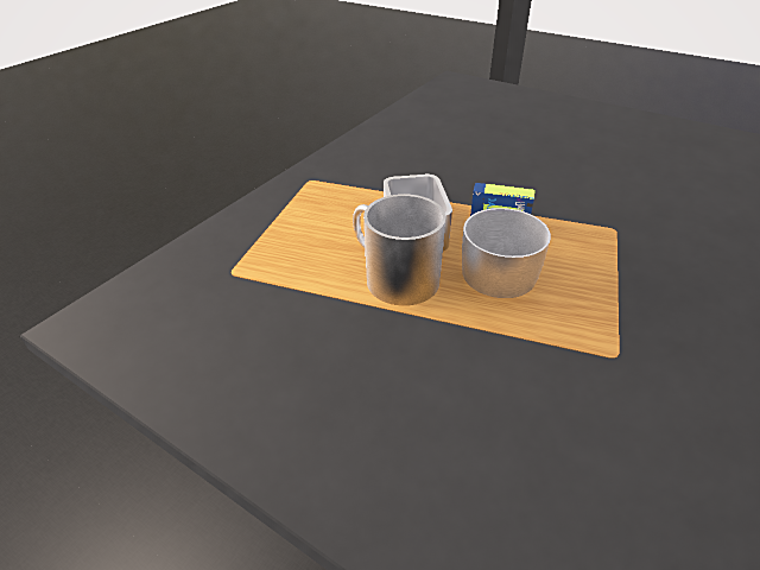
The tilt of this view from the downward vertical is 49°.
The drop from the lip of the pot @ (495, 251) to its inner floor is 6.7 centimeters.
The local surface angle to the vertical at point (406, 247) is 0°.
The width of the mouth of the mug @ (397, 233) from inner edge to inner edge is 9.1 centimeters.
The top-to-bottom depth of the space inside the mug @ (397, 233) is 9.6 centimeters.
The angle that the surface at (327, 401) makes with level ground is 0°.
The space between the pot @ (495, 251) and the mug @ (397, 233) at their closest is 2.8 centimeters.
